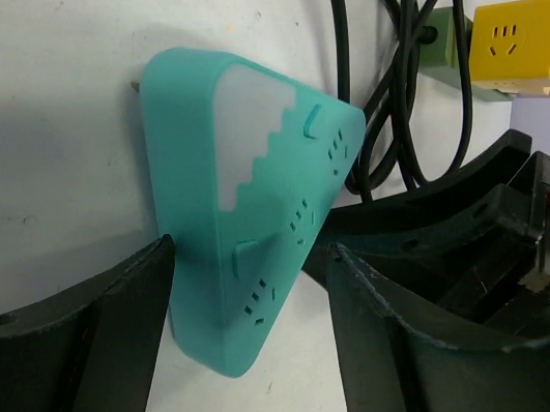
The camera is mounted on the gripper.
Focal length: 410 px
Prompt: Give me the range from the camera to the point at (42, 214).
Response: Approximately 135 mm.

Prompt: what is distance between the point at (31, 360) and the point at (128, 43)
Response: I get 123 mm.

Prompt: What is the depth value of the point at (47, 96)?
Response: Around 130 mm.

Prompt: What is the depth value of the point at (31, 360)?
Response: Close to 61 mm.

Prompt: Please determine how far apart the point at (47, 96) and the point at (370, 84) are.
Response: Looks like 217 mm.

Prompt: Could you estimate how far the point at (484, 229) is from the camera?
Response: It's roughly 140 mm from the lens.

